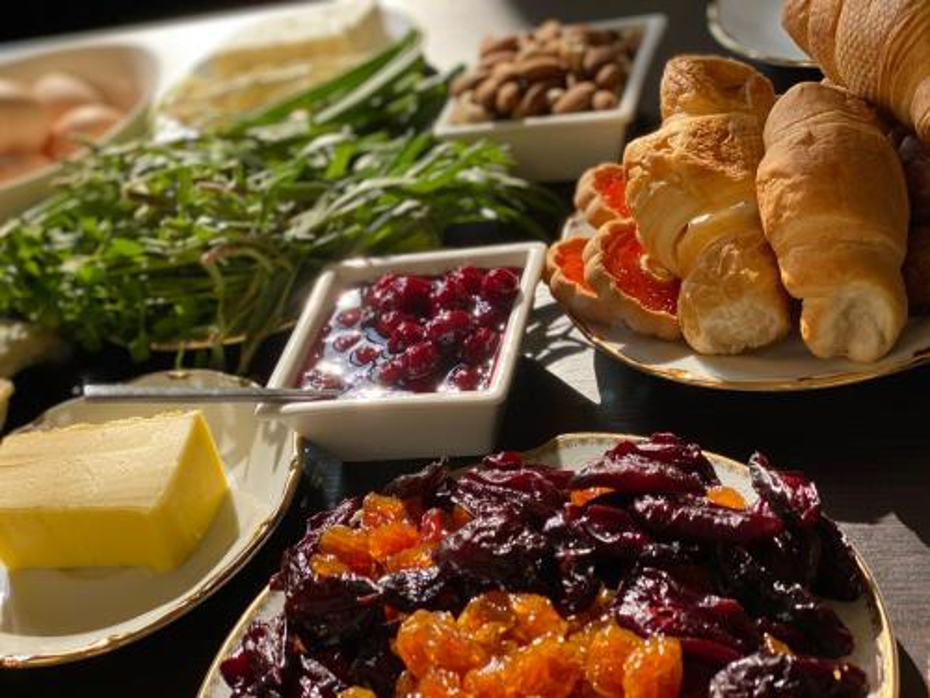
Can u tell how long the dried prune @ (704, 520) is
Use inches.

1.7in

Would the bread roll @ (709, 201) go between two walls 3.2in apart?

Yes

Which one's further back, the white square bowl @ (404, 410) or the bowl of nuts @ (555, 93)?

The bowl of nuts

